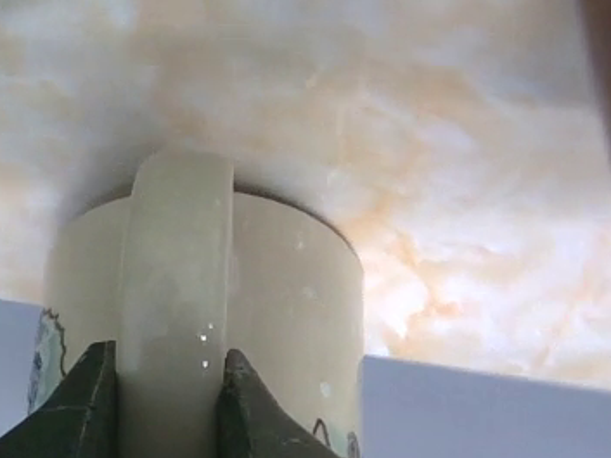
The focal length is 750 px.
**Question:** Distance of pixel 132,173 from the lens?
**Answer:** 7.7 in

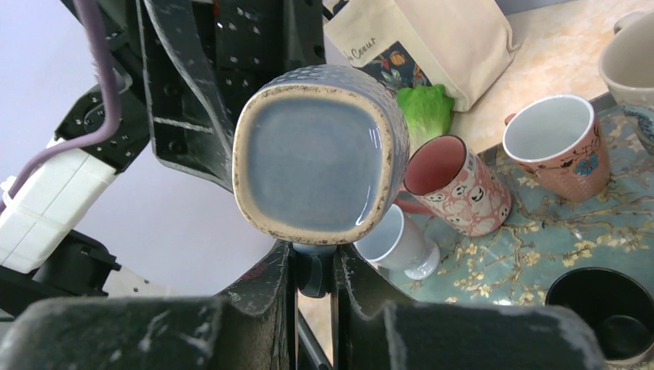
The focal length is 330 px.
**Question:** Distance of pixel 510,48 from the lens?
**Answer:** 22.0 in

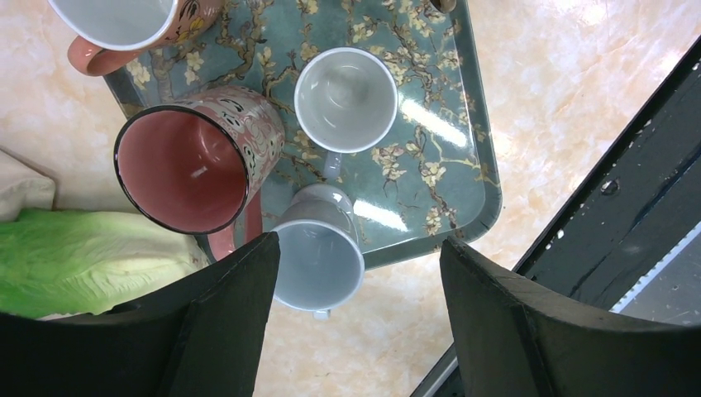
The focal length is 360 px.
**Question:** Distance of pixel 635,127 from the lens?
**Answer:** 13.1 in

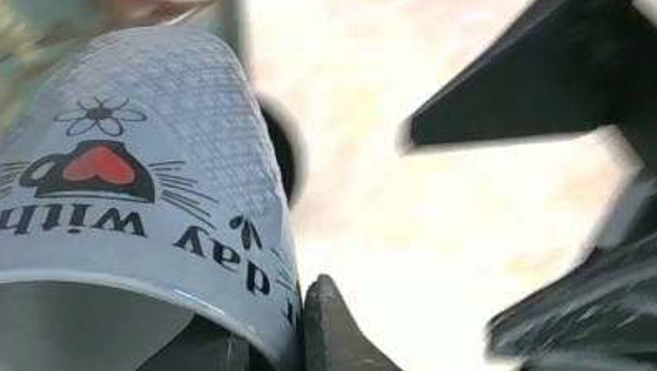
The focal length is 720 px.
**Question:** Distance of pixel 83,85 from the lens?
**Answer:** 5.5 in

